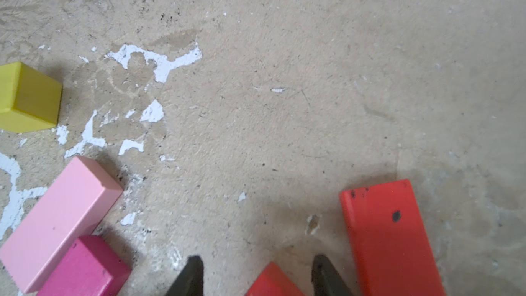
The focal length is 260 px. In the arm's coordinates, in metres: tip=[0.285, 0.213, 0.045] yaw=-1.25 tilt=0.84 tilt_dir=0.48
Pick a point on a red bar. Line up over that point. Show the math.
Red bar: at (403, 291)
Going straight down, the gripper lands at: (265, 259)
Gap right in the picture ≈ 0.057 m
Gap up in the picture ≈ -0.008 m
Picture right, in the arm's axes = (cos(yaw), sin(yaw)) = (cos(-1.25), sin(-1.25)) = (0.315, -0.949)
Picture up, in the arm's axes = (-sin(yaw), cos(yaw)) = (0.949, 0.315)
Move = gap right · picture right + gap up · picture up = 0.057 · (0.315, -0.949) + (-0.008) · (0.949, 0.315) = (0.010, -0.057) m
New position = tip + move = (0.285, 0.213) + (0.010, -0.057) = (0.295, 0.156) m
Length of the move = √(0.010² + (-0.057)²) = 0.058 m
Lined up already (within 0.02 m)? 0.058 ≥ 0.02, so no
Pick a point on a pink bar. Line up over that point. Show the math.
Pink bar: at (68, 213)
Going straight down, the gripper lands at: (265, 259)
Gap right in the picture ≈ -0.101 m
Gap up in the picture ≈ 0.020 m
Picture right, in the arm's axes = (cos(yaw), sin(yaw)) = (cos(-1.25), sin(-1.25)) = (0.315, -0.949)
Picture up, in the arm's axes = (-sin(yaw), cos(yaw)) = (0.949, 0.315)
Move = gap right · picture right + gap up · picture up = -0.101 · (0.315, -0.949) + 0.020 · (0.949, 0.315) = (-0.013, 0.102) m
New position = tip + move = (0.285, 0.213) + (-0.013, 0.102) = (0.272, 0.315) m
Length of the move = √((-0.013)² + 0.102²) = 0.103 m
Lined up already (within 0.02 m)? 0.103 ≥ 0.02, so no
